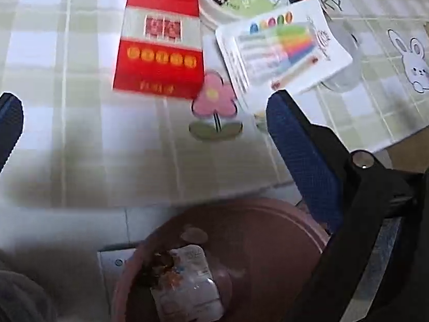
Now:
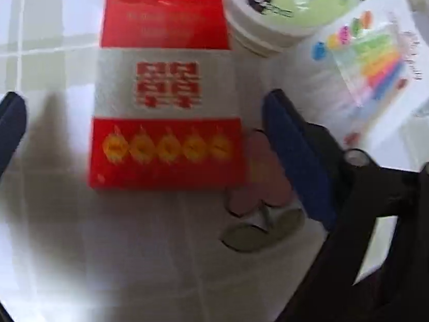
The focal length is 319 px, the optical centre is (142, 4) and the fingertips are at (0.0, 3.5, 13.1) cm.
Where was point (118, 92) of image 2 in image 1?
[135, 28]
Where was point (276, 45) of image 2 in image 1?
[227, 21]
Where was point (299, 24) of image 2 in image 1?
[242, 13]
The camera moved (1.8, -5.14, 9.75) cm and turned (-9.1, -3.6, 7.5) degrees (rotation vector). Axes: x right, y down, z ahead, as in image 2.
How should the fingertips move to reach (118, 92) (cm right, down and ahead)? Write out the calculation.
Same point in image 1: (135, 28)
Lens distortion: small
With the camera's turn undone = (135, 28) rotated by (9.1, 3.6, -7.5) degrees = (155, -23)
Parallax in y = -23 − 92 = -115 px
Pixels from centre = -23 − 4 = -27 px
Depth = (focal length × move down − pixels from centre × move ahead) ÷ parallax = (319 × (-5.14) − (-27) × 9.75) ÷ (-115) = (-1639.66 − (-263.25)) ÷ (-115) = -1376.41 ÷ (-115) = 12.0 cm
Right of the camera = (x − centre x) × depth ÷ focal length = (118 − 142) × 12.0 ÷ 319 = -0.9 cm
Down from the camera = (y − centre y) × depth ÷ focal length = (92 − 4) × 12.0 ÷ 319 = 3.3 cm
Offset = (right, down, depth) − fingertips = (-0.9, 3.3, 12.0) − (0.0, 3.5, 13.1) = (-0.9, -0.2, -1.1) cm
Between the fingers? yes
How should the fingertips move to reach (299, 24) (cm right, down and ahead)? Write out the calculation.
Same point in image 1: (242, 13)
Lens distortion: significant, but it mostly cancels in the depth
With the camera's turn undone = (242, 13) rotated by (9.1, 3.6, -7.5) degrees = (263, -53)
Parallax in y = -53 − 24 = -77 px
Pixels from centre = -53 − 4 = -57 px
Depth = (focal length × move down − pixels from centre × move ahead) ÷ parallax = (319 × (-5.14) − (-57) × 9.75) ÷ (-77) = (-1639.66 − (-555.75)) ÷ (-77) = -1083.91 ÷ (-77) = 14.1 cm
Right of the camera ≈ 7.7 cm
Down from the camera ≈ 0.9 cm
Offset = (right, down, depth) − fingertips = (7.7, 0.9, 14.1) − (0.0, 3.5, 13.1) = (7.7, -2.6, 1.0) cm
Between the fingers? no
